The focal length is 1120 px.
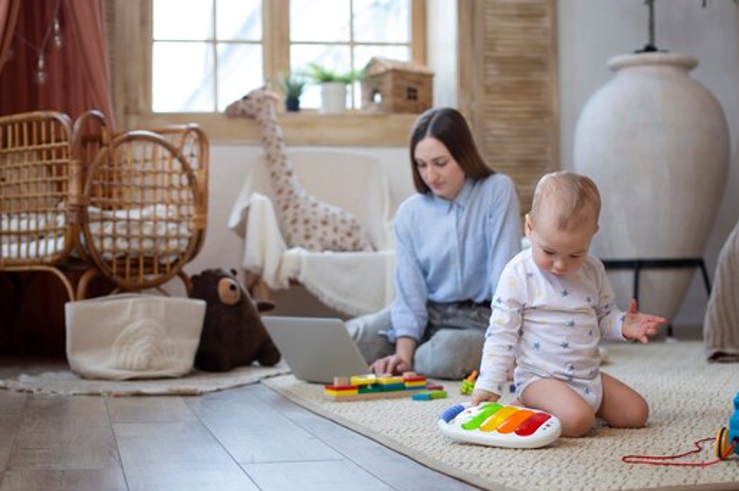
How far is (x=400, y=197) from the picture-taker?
484 centimetres

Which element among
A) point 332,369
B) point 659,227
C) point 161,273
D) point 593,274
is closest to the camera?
point 593,274

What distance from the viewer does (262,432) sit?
2046mm

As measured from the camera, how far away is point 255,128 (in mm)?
4715

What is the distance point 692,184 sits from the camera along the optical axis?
4403 millimetres

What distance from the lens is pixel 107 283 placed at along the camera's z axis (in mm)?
3872

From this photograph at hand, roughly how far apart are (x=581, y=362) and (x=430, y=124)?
104 cm

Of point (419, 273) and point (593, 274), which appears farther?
point (419, 273)

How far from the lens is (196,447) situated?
188 centimetres

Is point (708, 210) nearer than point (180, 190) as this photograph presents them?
No

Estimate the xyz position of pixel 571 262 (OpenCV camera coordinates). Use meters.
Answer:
(0.35, 0.03, 1.93)

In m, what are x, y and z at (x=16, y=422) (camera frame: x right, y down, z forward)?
(-0.70, 0.35, 2.19)

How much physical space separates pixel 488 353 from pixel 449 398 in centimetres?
56

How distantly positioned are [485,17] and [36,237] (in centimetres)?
235

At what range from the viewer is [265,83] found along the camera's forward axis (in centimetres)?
483

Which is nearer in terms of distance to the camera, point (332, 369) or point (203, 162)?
point (332, 369)

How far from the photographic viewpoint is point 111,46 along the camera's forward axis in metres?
4.56

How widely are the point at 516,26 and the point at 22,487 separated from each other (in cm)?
383

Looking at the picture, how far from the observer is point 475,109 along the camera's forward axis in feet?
16.1

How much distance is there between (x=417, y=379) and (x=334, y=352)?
0.72ft

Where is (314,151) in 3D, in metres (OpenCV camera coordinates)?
(-0.23, -0.40, 4.72)

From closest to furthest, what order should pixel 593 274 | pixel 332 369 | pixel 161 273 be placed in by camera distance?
pixel 593 274, pixel 332 369, pixel 161 273

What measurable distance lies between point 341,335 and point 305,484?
1.06 m
